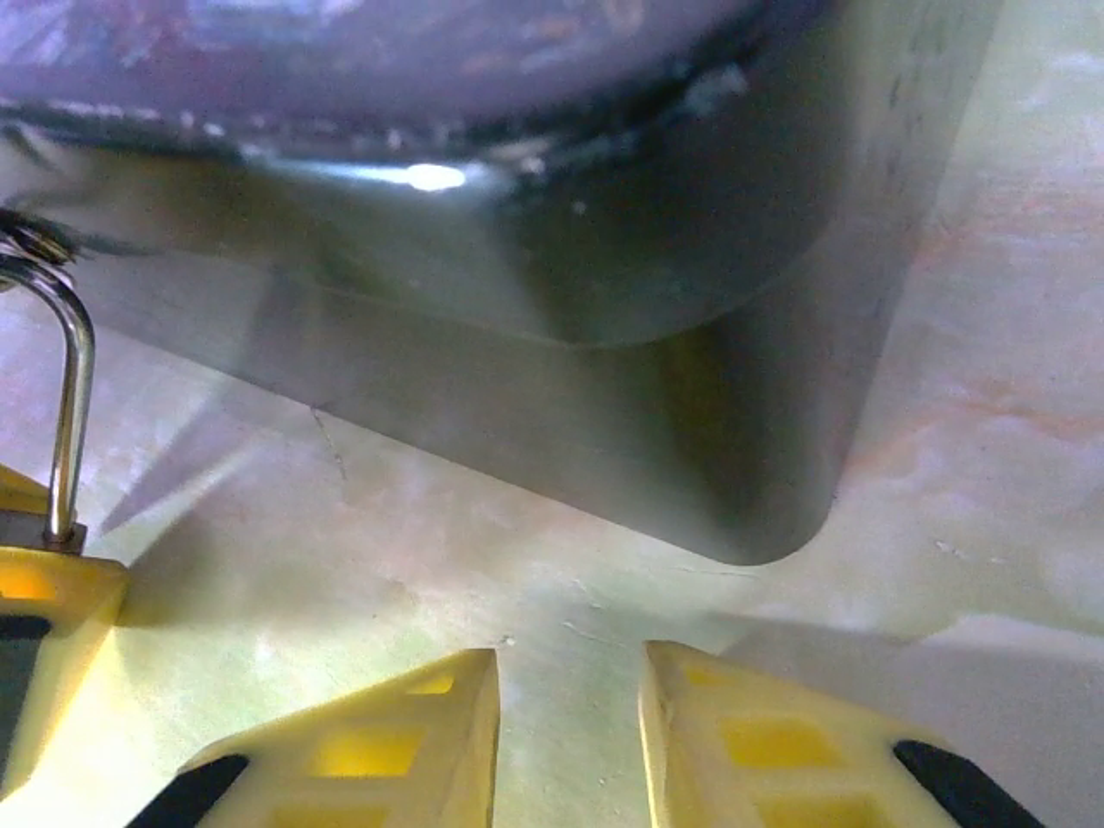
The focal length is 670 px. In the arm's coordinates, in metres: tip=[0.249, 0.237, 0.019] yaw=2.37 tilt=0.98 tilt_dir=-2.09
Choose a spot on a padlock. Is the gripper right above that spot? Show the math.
Padlock: at (59, 595)
Where the gripper would land: (592, 685)
Gap right in the picture ~ -0.090 m
Gap up in the picture ~ 0.017 m
Picture right, in the arm's axes = (cos(yaw), sin(yaw)) = (cos(2.37), sin(2.37)) = (-0.717, 0.697)
Picture up, in the arm's axes = (-sin(yaw), cos(yaw)) = (-0.697, -0.717)
Move = gap right * picture right + gap up * picture up = -0.090 * (-0.717, 0.697) + 0.017 * (-0.697, -0.717) = (0.053, -0.075) m
Target = tip + move = (0.249, 0.237) + (0.053, -0.075) = (0.302, 0.162) m
Distance to move = sqrt(0.053**2 + (-0.075)**2) = 0.092 m
Lined up (within 0.02 m)? 0.092 >= 0.02, so no
